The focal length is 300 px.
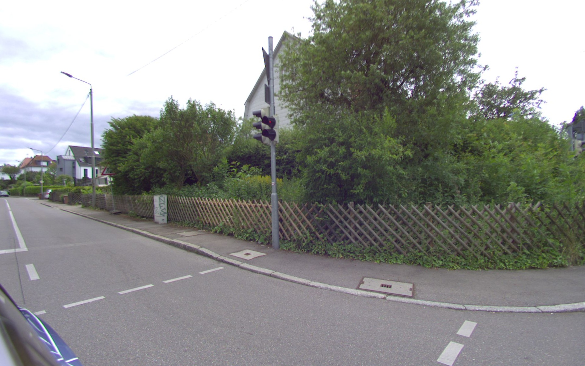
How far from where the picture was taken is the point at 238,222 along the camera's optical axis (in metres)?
8.46

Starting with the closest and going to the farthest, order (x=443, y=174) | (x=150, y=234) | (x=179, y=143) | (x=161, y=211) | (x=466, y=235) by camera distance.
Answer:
(x=466, y=235), (x=443, y=174), (x=150, y=234), (x=161, y=211), (x=179, y=143)

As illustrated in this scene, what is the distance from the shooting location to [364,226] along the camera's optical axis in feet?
19.7

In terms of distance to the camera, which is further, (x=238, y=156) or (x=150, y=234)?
(x=238, y=156)

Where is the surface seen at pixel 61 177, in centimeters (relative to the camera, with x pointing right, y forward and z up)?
(-5453, 7303, 103)

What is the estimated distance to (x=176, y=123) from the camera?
39.6 ft

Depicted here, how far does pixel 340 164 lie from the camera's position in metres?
6.43

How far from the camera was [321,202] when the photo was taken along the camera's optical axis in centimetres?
693

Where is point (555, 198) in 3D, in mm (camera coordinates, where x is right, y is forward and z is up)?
(5972, 6787, -352)

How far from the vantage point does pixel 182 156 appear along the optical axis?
13.3 m

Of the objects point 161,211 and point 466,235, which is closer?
point 466,235

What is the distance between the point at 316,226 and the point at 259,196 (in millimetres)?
2934

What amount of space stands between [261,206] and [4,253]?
6.26 metres

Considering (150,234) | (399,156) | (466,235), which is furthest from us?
(150,234)

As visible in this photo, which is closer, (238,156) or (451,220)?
(451,220)

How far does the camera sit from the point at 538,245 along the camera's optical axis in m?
5.43

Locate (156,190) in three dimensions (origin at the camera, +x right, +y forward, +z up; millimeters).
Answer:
(-6157, 14195, -397)

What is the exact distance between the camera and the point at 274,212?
834 cm

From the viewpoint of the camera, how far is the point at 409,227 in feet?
18.6

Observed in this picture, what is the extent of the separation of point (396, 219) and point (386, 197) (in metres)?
0.56

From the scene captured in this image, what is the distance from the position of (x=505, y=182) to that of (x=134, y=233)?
36.0ft

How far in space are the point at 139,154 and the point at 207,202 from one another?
7.29 metres

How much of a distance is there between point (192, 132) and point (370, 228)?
33.8ft
